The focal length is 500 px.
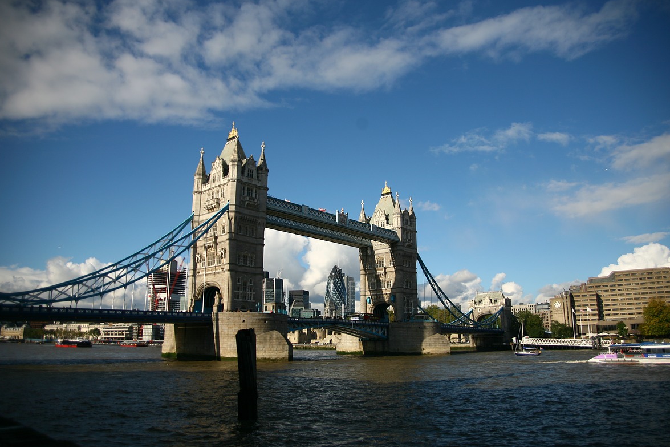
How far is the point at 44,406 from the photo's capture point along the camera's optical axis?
26542 mm

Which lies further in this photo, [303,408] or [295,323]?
[295,323]

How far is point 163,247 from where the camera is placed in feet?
209

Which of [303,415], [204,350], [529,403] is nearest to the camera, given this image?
[303,415]

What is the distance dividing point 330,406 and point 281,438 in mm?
8571

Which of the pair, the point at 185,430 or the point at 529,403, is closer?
the point at 185,430

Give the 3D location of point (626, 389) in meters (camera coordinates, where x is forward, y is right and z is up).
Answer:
(36.43, 21.39, -12.19)

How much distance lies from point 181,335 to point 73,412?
41.8 metres

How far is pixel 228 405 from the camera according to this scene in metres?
27.7

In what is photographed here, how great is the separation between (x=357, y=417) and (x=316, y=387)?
13.1 meters

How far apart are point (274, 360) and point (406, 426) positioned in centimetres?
4238

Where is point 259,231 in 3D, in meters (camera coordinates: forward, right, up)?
(69.97, -10.50, -1.13)

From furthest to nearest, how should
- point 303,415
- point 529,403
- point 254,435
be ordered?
point 529,403, point 303,415, point 254,435

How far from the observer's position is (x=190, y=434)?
2053 cm

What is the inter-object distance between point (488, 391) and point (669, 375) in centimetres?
2164

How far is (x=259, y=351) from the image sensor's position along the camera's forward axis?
62.7 m

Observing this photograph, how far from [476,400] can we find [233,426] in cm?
1698

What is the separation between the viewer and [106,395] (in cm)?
3129

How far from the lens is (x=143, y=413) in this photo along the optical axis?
83.5ft

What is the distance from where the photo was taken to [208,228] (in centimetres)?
6769

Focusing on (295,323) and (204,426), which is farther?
(295,323)

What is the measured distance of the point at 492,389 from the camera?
37.7 meters

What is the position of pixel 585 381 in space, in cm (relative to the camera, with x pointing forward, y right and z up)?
(4252, 2147, -1353)
